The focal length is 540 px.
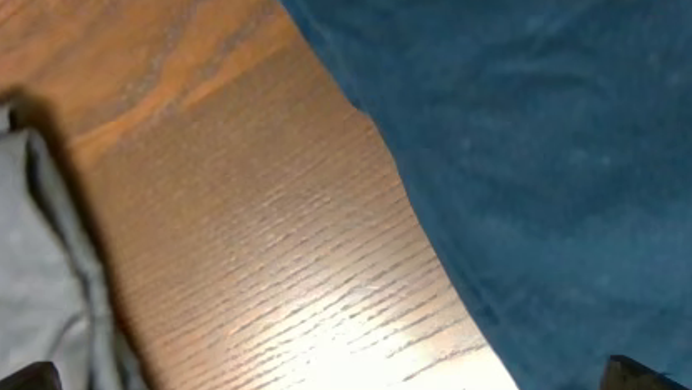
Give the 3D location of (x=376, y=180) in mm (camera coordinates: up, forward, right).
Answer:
(6, 244, 13)

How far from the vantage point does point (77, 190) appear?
0.255m

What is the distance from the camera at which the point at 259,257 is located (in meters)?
0.255

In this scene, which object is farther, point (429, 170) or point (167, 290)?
point (167, 290)

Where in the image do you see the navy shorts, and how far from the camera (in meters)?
[597, 107], 0.228 meters

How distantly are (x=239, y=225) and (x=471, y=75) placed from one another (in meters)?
0.123

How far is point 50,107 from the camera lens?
24.8cm

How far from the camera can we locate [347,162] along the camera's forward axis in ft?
0.799

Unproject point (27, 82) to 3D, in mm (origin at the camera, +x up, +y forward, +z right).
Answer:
(52, 246, -149)

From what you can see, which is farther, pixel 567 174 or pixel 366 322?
pixel 366 322

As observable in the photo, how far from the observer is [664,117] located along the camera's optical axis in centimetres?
22.6

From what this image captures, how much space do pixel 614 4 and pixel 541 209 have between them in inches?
3.43

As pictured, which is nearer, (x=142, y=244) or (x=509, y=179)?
(x=509, y=179)

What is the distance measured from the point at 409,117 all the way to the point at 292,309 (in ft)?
0.346

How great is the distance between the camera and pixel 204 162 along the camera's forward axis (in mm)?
248

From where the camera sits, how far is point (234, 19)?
23.5 centimetres

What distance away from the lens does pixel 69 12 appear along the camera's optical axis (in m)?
0.239

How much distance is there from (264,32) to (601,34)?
0.139 meters
